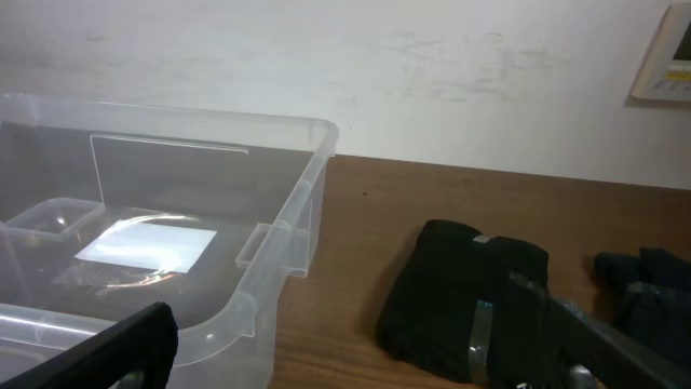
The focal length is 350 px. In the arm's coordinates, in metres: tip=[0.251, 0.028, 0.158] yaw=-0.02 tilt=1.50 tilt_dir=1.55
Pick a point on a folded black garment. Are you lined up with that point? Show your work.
Folded black garment: at (459, 292)
Where the gripper would land, going straight down: below the picture
Gap right in the picture ≈ 0.099 m
Gap up in the picture ≈ 0.140 m
Picture right, in the arm's axes = (cos(yaw), sin(yaw)) = (cos(-0.02), sin(-0.02)) = (1.000, -0.020)
Picture up, in the arm's axes = (-sin(yaw), cos(yaw)) = (0.020, 1.000)
Move = gap right × picture right + gap up × picture up = 0.099 × (1.000, -0.020) + 0.140 × (0.020, 1.000) = (0.102, 0.138) m
New position = tip + move = (0.251, 0.028) + (0.102, 0.138) = (0.353, 0.166) m
Length of the move = √(0.102² + 0.138²) = 0.172 m
Lined up (within 0.02 m)? 0.172 ≥ 0.02, so no
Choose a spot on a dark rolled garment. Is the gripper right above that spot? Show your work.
Dark rolled garment: at (648, 292)
Where the gripper would land, going straight down: below the picture
Gap right in the picture ≈ 0.279 m
Gap up in the picture ≈ 0.164 m
Picture right, in the arm's axes = (cos(yaw), sin(yaw)) = (cos(-0.02), sin(-0.02)) = (1.000, -0.020)
Picture up, in the arm's axes = (-sin(yaw), cos(yaw)) = (0.020, 1.000)
Move = gap right × picture right + gap up × picture up = 0.279 × (1.000, -0.020) + 0.164 × (0.020, 1.000) = (0.282, 0.158) m
New position = tip + move = (0.251, 0.028) + (0.282, 0.158) = (0.533, 0.186) m
Length of the move = √(0.282² + 0.158²) = 0.323 m
Lined up (within 0.02 m)? 0.323 ≥ 0.02, so no
